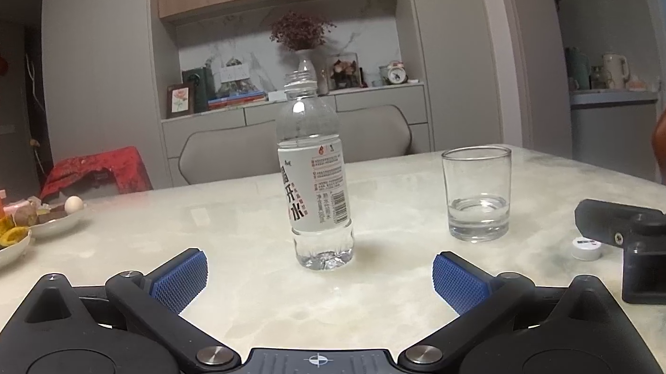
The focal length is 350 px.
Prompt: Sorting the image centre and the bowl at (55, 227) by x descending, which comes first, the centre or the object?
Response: The centre

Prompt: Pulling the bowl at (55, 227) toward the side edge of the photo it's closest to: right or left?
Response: Left

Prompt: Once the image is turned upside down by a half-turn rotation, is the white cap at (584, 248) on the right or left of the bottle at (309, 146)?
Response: Left

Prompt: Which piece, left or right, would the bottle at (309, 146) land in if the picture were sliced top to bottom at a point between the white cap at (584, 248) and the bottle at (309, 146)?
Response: Left

